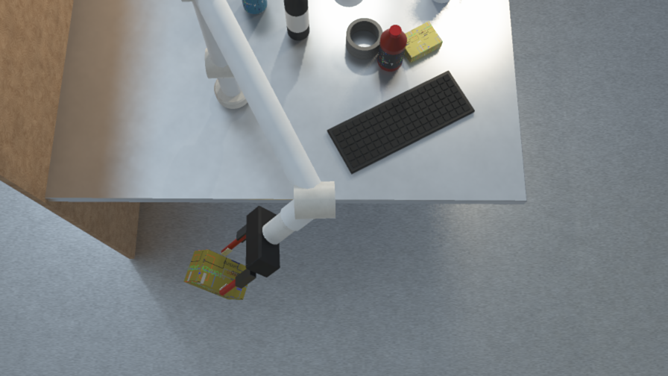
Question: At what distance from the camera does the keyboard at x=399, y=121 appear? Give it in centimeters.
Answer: 158 cm

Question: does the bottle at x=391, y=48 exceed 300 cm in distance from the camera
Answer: no

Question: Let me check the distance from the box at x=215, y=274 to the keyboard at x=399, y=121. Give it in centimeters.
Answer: 60 cm

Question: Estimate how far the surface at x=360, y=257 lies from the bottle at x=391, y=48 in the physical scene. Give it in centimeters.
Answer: 92 cm

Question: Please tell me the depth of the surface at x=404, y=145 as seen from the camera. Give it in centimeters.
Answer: 156 cm

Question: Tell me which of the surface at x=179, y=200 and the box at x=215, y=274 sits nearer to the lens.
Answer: the box at x=215, y=274

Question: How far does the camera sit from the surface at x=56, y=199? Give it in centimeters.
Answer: 154 cm

